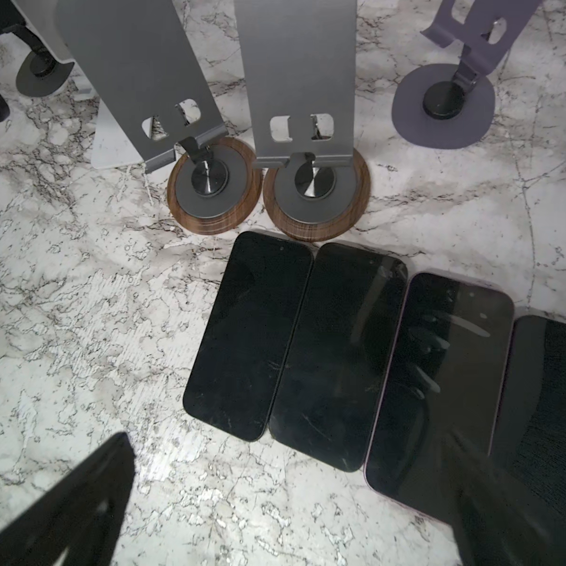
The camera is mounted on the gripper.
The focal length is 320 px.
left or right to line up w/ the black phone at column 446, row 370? Going by the photo, right.
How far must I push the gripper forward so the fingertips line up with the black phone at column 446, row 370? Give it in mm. Looks like 101 mm.
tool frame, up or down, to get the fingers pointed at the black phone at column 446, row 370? Shift down.
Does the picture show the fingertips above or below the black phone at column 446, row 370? In the picture, the fingertips are below the black phone at column 446, row 370.
